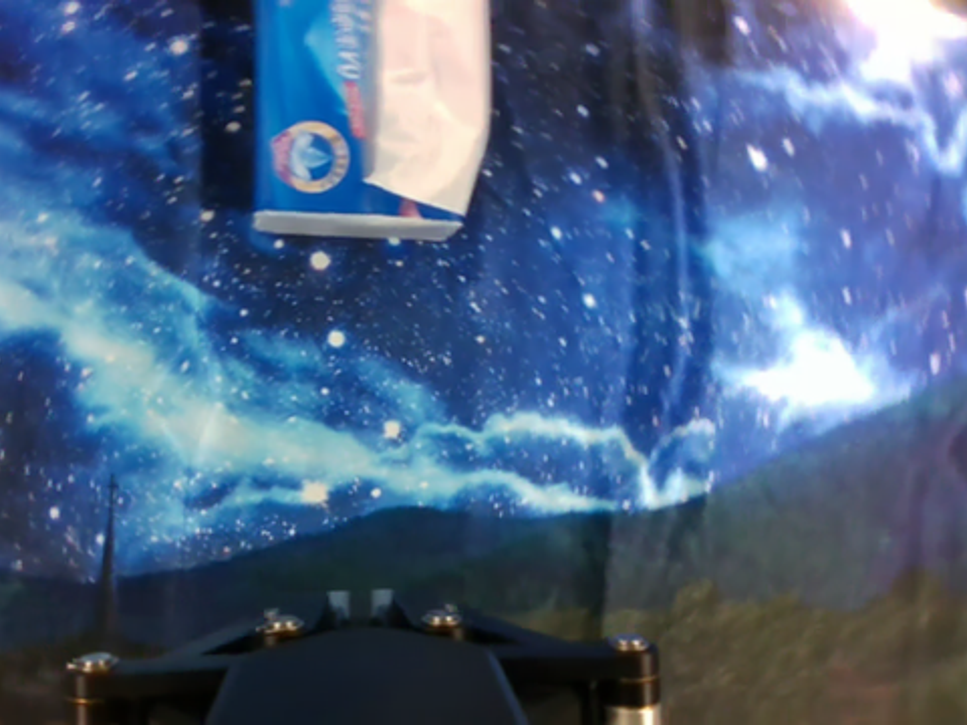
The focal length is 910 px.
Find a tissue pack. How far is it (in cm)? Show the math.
Pixel: (371, 63)
Edges: (259, 118), (489, 121)
Span in pixels = sqrt((489 - 259)^2 + (121 - 118)^2) = 230 px
Physical span: about 10.0 cm
Depth = focal length * physical span / span in pixels = 910 * 10.0 / 230 = 39.6 cm
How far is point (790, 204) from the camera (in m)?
0.477
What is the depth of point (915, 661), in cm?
49.4
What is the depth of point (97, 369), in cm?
42.5
